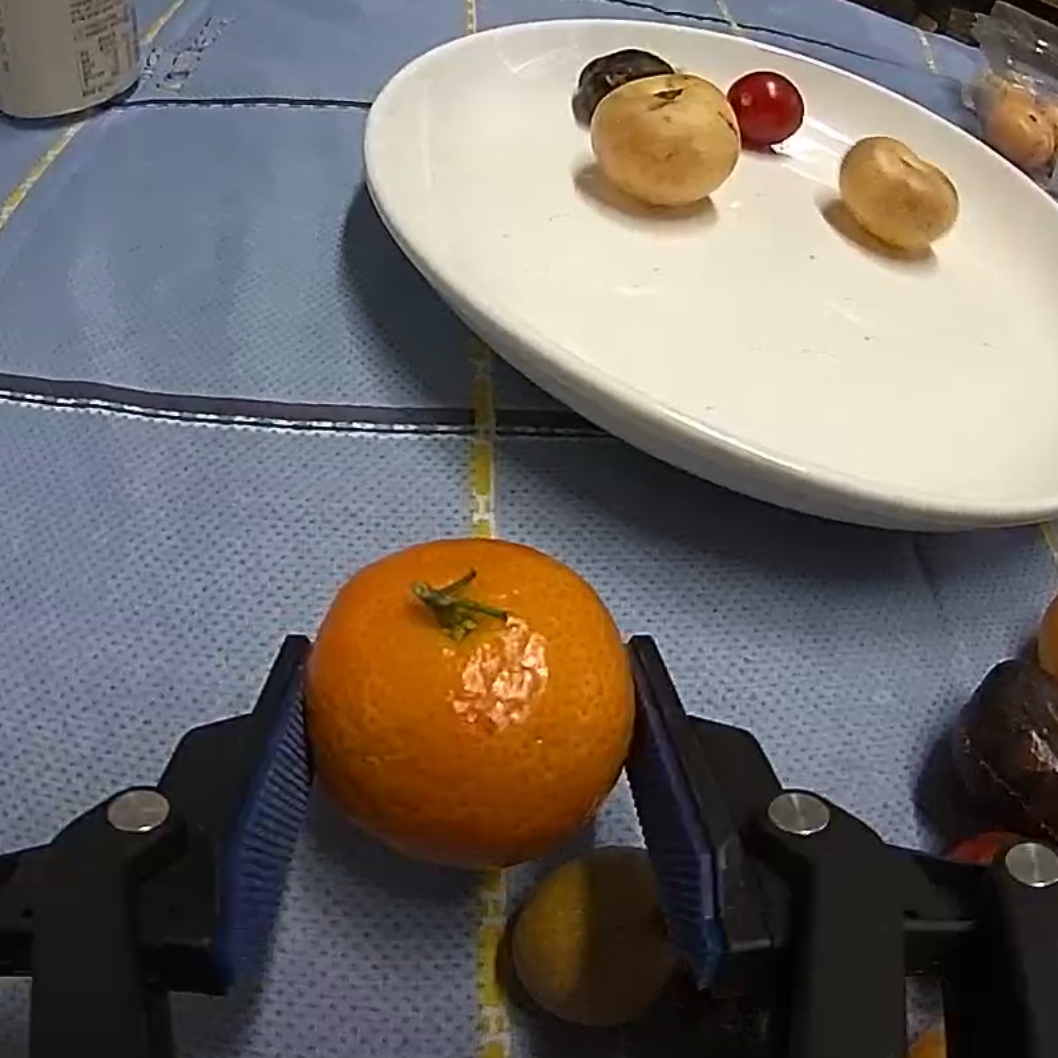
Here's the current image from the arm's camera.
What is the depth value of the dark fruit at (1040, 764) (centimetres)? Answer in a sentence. In camera coordinates, the dark fruit at (1040, 764) has a depth of 11.3 cm.
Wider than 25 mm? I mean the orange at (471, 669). yes
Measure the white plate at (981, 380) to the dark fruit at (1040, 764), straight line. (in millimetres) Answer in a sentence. Measured in 3D, the distance from the white plate at (981, 380) to the dark fruit at (1040, 764) is 138 mm.
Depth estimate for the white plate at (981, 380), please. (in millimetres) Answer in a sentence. In camera coordinates, the white plate at (981, 380) has a depth of 214 mm.
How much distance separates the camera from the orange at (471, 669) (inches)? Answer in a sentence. Seen from the camera, the orange at (471, 669) lies at a depth of 3.8 in.
